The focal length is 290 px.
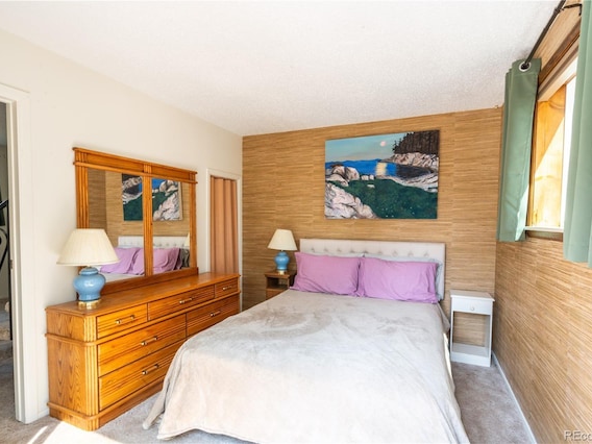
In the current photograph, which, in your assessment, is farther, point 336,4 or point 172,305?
point 172,305

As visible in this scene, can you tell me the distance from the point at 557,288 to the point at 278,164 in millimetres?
3286

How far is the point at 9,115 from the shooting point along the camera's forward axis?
199 cm

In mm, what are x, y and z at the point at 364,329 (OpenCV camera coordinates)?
(507, 799, 2119)

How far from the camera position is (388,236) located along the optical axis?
11.6 ft

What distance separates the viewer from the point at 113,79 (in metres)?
2.58

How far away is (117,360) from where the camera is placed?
6.93ft

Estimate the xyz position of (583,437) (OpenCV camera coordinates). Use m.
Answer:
(1.26, 0.94, 1.24)

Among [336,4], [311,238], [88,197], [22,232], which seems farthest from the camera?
[311,238]

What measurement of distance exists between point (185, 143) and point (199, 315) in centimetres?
194

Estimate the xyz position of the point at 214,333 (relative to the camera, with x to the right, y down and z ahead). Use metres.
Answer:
(-0.58, 0.79, 2.05)

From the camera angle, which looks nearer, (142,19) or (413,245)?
(142,19)

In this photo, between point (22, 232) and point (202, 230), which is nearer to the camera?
point (22, 232)

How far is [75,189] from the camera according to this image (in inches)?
90.8

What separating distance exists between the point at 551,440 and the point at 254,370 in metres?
1.68

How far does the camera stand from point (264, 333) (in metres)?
2.05

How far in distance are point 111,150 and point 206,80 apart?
3.48ft

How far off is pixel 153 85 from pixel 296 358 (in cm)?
267

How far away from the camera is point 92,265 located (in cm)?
204

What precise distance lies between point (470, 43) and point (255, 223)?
126 inches

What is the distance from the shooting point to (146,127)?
289 cm

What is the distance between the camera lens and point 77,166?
2.30 meters

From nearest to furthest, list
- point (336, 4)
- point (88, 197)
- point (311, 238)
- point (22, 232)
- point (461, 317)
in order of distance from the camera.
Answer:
point (336, 4)
point (22, 232)
point (88, 197)
point (461, 317)
point (311, 238)
